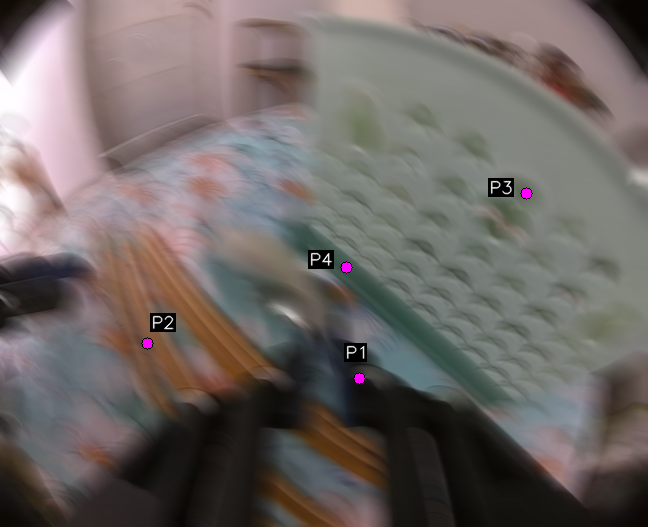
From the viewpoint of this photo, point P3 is 5.2 cm away.
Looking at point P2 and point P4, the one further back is point P4.
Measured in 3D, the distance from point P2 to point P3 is 17.4 cm.
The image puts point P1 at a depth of 7.9 cm.
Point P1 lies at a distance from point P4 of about 7.7 cm.
